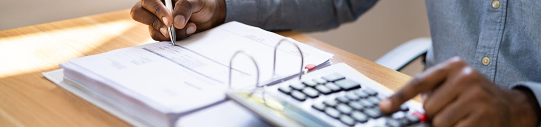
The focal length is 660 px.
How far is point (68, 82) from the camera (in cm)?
72.5
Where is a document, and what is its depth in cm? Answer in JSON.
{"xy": [195, 67], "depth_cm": 71.4}
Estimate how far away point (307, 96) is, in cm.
62.3
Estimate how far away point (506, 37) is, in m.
0.915
